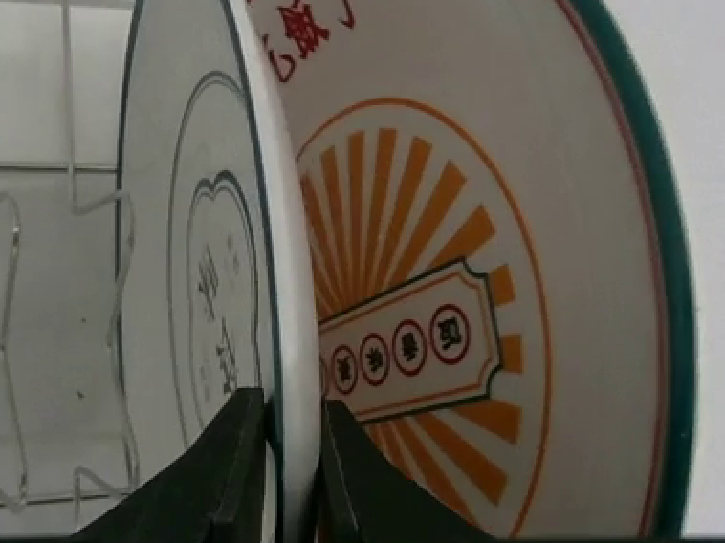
[request] Check if point (132,247) is closer to camera than point (148,542).
[reply] No.
[request] How far away does point (567,117) sit from the point where this was shot in centimetres?
[reply] 12.4 cm.
[request] Point (372,360) is how far from the camera in centimetres?
[reply] 16.9 cm.
[request] Can you tell how far point (324,245) is from the camera in centimetres?
[reply] 18.3 cm.
[request] Less than 9 cm from the camera: is that where point (603,366) is?
[reply] No.
[request] Report the depth value at point (305,461). Answer in centimetres.
[reply] 11.3 cm.
